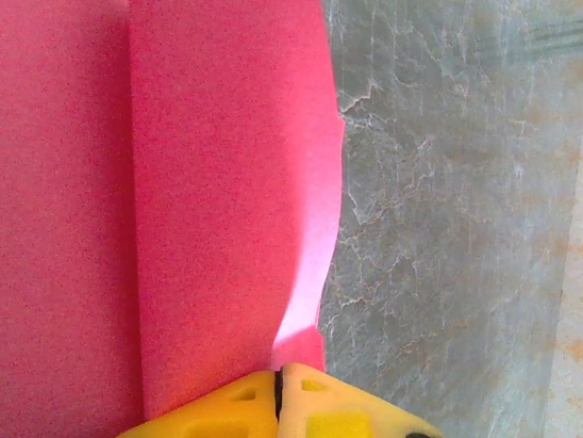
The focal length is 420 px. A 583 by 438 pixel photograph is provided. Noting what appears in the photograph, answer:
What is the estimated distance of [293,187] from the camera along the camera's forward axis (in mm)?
90

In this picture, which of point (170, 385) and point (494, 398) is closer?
point (170, 385)

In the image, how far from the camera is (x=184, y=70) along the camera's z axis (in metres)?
0.067

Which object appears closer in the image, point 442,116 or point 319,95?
point 319,95

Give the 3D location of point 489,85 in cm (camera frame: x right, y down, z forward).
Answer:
(10.4, -7.0, 22.3)

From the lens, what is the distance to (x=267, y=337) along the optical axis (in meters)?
0.088

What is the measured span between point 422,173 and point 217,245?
0.355ft

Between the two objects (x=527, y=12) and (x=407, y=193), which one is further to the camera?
(x=527, y=12)

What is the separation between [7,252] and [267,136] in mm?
48

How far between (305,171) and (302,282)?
0.026 metres

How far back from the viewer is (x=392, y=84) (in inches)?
5.37

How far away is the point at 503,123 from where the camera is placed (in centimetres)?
25.0

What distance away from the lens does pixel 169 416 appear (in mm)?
68

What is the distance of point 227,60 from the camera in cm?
7.2

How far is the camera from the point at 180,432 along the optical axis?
0.064 metres

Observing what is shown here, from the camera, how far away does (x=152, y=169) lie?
0.066 metres

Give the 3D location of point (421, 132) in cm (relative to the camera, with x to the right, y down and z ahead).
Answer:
(4.8, -3.2, 15.7)

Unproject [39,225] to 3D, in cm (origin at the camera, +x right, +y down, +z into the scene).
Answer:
(-3.5, 0.1, 5.6)

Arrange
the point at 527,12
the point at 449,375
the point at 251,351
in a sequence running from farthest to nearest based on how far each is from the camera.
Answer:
the point at 527,12, the point at 449,375, the point at 251,351

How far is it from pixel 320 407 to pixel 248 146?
4.8 cm

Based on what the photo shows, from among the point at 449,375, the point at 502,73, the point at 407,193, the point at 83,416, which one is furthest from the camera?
the point at 502,73

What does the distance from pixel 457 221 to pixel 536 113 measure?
0.187 meters

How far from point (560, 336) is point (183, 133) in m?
0.672
